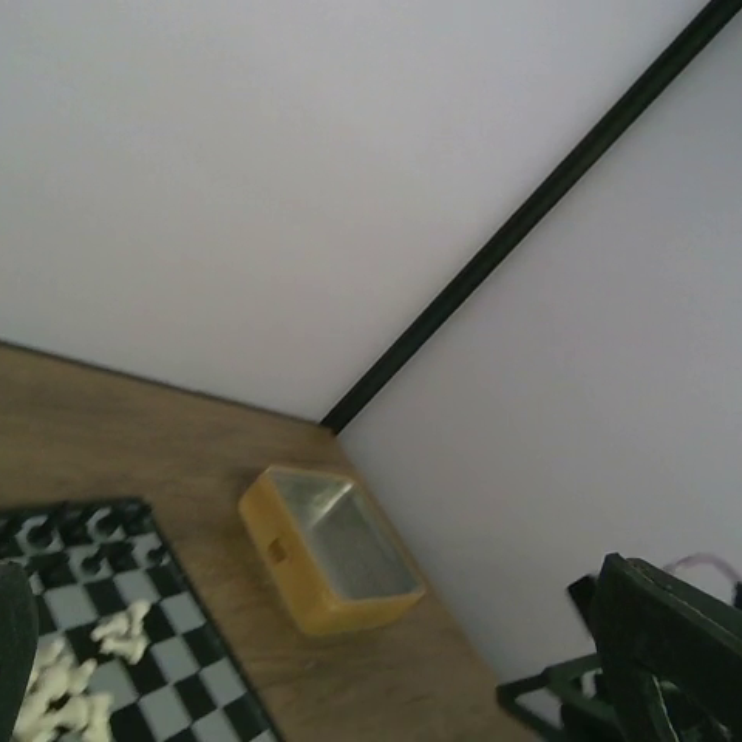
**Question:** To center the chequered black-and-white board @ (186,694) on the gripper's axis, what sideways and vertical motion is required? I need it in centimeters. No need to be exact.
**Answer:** The gripper is lined up with the chequered black-and-white board once it moves 9 cm to the left and 33 cm down.

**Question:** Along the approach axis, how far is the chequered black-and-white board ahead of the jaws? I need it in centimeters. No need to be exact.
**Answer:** For the fingertips to be even with the chequered black-and-white board, the arm must advance 24 cm.

